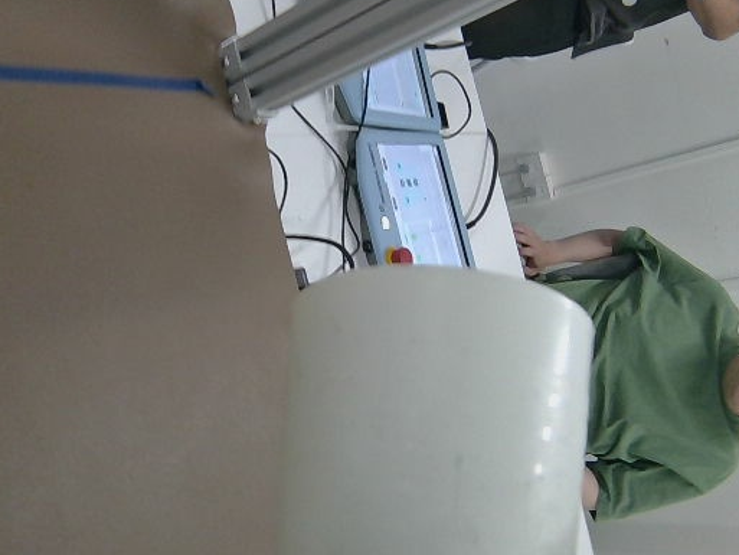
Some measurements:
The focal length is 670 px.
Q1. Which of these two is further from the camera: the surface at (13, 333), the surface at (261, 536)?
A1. That's the surface at (261, 536).

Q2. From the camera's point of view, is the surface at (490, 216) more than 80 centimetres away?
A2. Yes

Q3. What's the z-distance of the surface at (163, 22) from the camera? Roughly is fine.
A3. Roughly 52 centimetres from the viewpoint.

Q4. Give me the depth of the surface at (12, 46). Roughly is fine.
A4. Depth: 42 centimetres.

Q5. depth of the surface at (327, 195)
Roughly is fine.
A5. Approximately 80 centimetres.

